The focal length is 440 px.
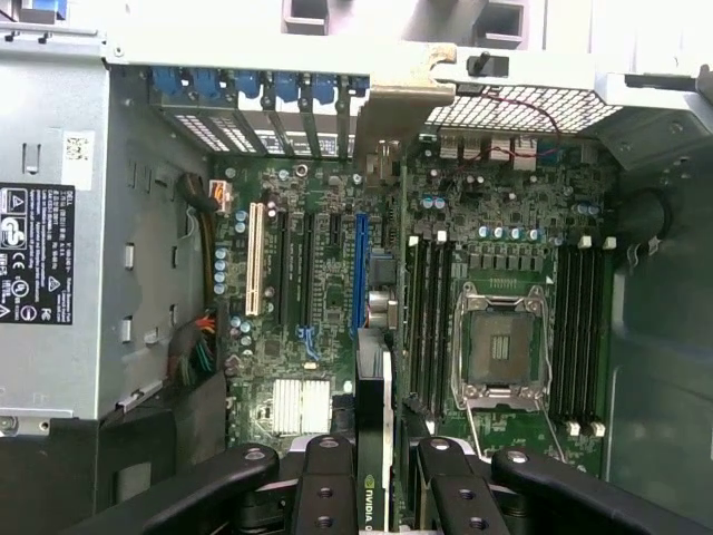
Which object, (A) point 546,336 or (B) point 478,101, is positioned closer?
(B) point 478,101

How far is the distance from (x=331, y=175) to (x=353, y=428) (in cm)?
25.5

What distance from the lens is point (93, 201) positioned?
0.200m

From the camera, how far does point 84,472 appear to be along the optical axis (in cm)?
20.1

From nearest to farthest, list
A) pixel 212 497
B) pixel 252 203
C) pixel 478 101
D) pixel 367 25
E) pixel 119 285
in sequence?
pixel 212 497 < pixel 119 285 < pixel 478 101 < pixel 252 203 < pixel 367 25

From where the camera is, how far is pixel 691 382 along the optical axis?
0.271m

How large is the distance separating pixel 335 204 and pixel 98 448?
0.740 feet

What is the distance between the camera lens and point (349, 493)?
84mm

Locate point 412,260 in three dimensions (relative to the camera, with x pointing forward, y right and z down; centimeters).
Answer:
(34.0, 4.4, -1.0)

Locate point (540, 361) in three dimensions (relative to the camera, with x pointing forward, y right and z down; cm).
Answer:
(35.3, 15.0, 7.2)

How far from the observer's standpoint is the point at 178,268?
0.974ft

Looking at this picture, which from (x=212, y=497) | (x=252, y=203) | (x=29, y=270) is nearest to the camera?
(x=212, y=497)

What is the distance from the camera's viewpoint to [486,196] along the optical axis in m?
0.351

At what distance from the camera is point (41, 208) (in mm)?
198

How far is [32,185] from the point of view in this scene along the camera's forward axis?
0.650 feet

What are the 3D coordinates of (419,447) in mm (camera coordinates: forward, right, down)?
(107, 16, 43)

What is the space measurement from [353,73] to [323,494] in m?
0.175

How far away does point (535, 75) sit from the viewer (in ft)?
0.657

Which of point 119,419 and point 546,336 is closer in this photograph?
point 119,419

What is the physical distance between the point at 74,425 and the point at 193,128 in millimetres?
179

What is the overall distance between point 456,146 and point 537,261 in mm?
112

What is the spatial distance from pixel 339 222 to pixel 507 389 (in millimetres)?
189
